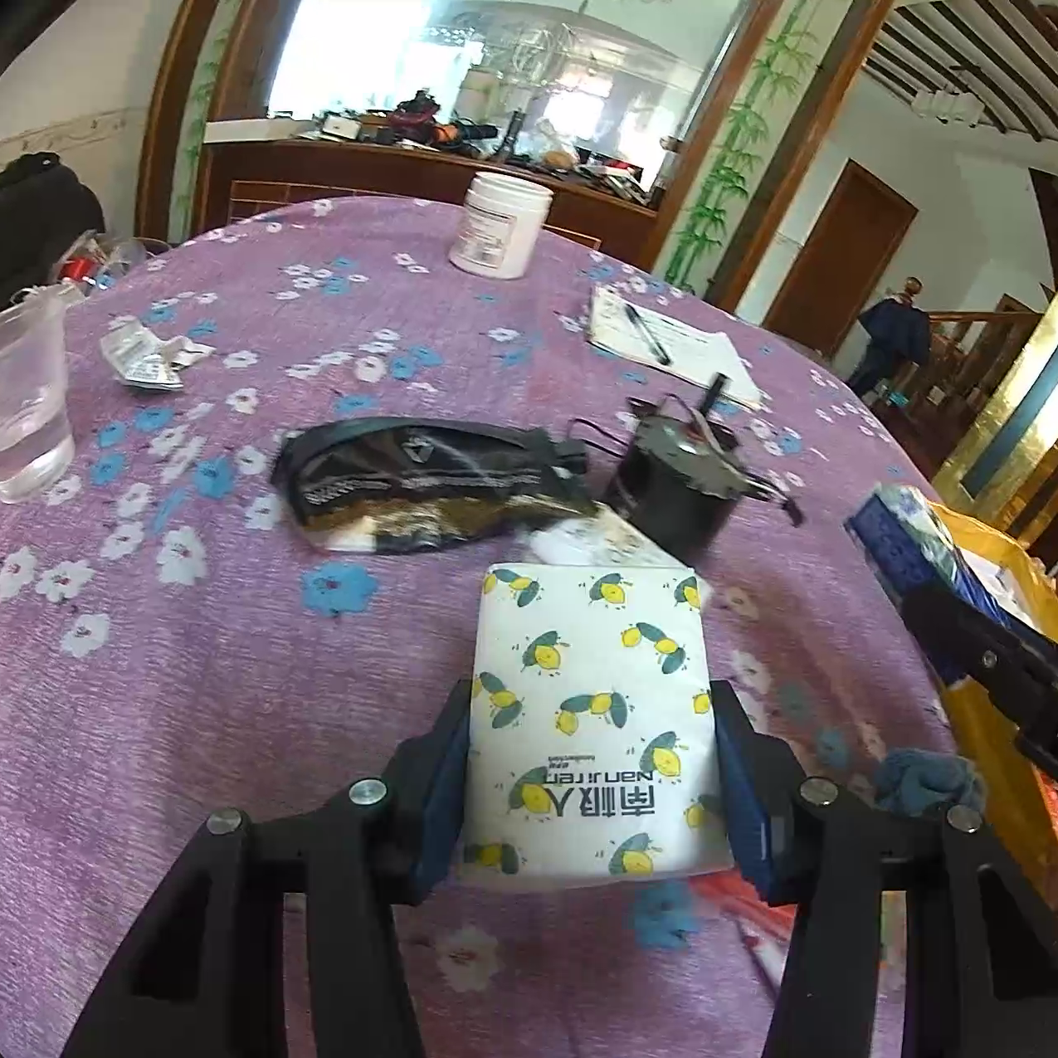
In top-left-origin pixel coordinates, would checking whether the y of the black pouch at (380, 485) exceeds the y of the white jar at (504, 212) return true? yes
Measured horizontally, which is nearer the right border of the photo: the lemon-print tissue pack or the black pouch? the lemon-print tissue pack
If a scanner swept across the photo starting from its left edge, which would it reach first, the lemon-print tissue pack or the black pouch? the black pouch
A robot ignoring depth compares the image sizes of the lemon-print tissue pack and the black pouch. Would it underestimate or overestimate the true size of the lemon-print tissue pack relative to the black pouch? overestimate
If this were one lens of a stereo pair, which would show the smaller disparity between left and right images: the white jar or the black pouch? the white jar
